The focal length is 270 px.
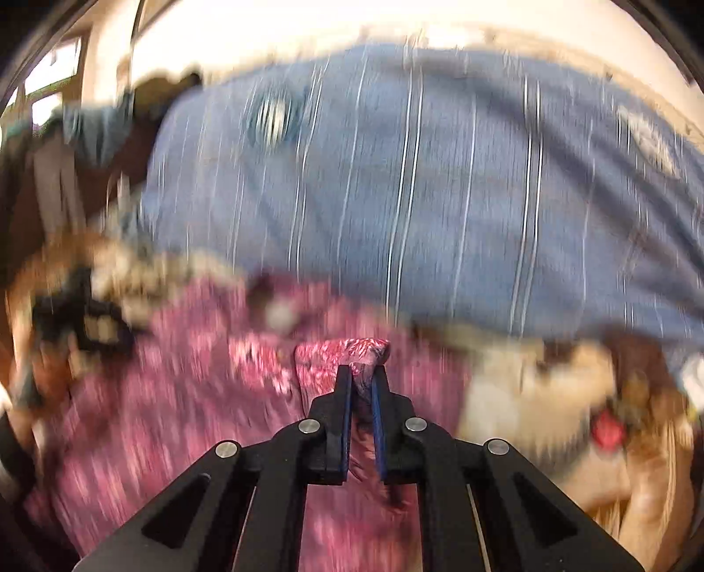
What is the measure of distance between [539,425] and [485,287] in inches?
6.48

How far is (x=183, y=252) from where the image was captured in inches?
18.40

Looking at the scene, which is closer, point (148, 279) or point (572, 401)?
point (572, 401)

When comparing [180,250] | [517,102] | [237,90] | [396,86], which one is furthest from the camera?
[180,250]

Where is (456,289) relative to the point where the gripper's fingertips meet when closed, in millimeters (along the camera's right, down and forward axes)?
(115, -48, 165)

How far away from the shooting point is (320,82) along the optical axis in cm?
30.8

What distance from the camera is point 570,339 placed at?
237mm

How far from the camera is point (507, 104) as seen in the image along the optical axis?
0.703 feet

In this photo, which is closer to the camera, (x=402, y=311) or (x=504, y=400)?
(x=504, y=400)

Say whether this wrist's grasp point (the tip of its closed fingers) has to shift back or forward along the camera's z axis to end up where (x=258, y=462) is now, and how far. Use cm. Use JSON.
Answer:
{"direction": "back", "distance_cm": 6.6}

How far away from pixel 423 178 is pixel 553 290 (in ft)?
0.657

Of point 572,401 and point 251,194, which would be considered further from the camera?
point 251,194

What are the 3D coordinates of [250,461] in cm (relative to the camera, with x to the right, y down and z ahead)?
(-3.0, 4.7, 6.4)

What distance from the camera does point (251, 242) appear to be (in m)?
0.406

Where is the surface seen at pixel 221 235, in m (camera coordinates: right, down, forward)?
(-0.236, -0.114, 0.427)

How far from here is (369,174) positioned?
0.317m

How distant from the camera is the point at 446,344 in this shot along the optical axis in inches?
11.32

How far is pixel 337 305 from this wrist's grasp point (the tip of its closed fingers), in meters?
0.204

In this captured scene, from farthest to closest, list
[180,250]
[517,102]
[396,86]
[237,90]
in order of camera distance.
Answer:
[180,250], [237,90], [396,86], [517,102]

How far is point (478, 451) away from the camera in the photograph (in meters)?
0.066

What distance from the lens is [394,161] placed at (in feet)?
0.990

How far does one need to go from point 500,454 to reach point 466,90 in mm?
359

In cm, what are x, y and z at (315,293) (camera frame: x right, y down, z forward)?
(-5.0, -0.7, 34.1)

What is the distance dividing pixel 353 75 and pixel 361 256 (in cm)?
27.1

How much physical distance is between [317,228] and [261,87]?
0.303 metres

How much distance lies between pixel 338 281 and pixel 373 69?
0.314 metres

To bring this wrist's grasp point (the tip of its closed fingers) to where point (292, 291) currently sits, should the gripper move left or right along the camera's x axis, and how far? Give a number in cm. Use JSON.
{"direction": "left", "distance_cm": 8.3}
